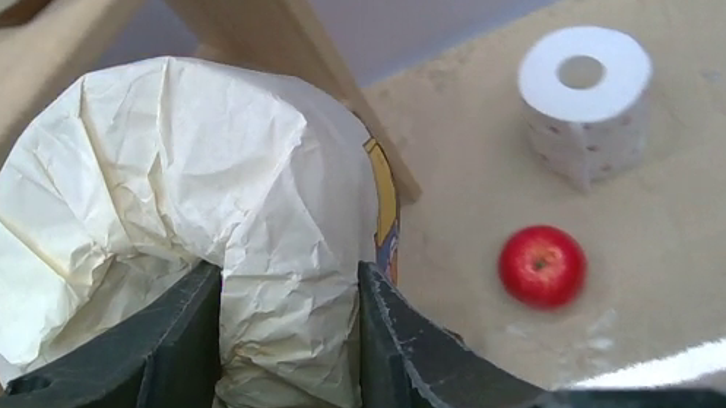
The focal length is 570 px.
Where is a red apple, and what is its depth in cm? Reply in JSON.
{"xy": [542, 263], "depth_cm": 49.3}
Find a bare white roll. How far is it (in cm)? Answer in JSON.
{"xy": [585, 75], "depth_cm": 51.6}
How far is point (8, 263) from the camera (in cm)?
13.5
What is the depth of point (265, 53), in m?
0.495
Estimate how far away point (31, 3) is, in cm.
30.6
